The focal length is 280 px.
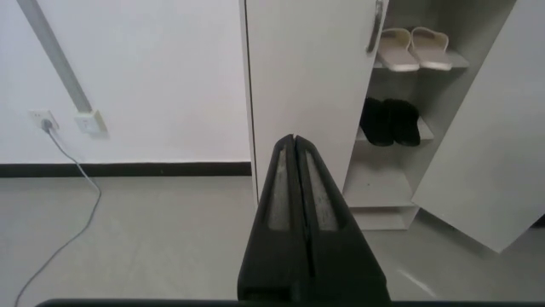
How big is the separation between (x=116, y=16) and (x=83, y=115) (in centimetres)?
33.3

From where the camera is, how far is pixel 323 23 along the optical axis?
18.03 inches

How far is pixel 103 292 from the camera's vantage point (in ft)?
2.470

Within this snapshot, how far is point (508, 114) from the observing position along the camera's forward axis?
53.8cm

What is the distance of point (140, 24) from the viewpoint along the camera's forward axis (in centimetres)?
70.3

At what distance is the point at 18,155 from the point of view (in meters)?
0.992

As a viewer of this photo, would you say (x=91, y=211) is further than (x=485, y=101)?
Yes

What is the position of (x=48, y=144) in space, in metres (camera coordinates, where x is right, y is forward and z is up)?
(-0.760, 0.956, 0.039)

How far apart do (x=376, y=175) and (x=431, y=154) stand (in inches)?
7.54

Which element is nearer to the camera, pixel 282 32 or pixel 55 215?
pixel 282 32

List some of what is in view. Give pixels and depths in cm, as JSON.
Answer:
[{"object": "wall socket", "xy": [43, 121], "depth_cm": 88.9}]

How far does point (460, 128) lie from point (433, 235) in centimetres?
42.6

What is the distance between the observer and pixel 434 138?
69.7cm

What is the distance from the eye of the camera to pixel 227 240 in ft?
2.830

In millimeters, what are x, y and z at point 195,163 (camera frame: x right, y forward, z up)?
(-271, 1007, -26)

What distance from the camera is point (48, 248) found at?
851 millimetres

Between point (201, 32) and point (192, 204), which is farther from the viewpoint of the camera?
point (192, 204)

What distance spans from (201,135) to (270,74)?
0.485 meters
